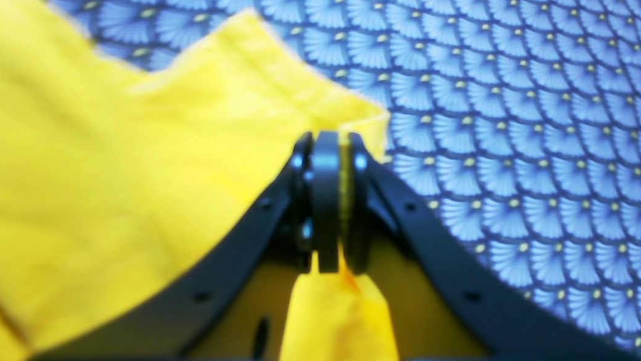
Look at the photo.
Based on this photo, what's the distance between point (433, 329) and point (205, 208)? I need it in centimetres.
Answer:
14.0
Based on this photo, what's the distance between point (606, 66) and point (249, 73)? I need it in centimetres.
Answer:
27.7
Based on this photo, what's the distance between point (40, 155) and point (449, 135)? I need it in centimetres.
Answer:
22.2
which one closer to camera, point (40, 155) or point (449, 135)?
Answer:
point (40, 155)
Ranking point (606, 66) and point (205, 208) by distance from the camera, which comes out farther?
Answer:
point (606, 66)
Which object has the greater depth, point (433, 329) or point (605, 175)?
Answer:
point (605, 175)
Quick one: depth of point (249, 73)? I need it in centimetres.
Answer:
19.9
